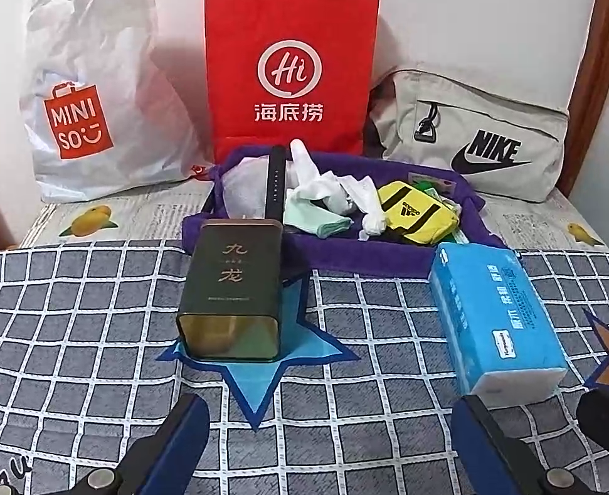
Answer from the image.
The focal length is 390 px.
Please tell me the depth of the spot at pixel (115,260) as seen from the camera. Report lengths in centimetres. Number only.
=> 38.5
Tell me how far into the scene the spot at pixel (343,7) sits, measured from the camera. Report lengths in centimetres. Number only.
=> 43.6
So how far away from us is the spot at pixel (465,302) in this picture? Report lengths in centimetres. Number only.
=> 30.5
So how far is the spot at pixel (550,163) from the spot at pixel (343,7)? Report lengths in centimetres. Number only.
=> 41.7
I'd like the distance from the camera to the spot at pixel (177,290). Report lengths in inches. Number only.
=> 14.4
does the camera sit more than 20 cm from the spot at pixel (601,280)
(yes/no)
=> yes
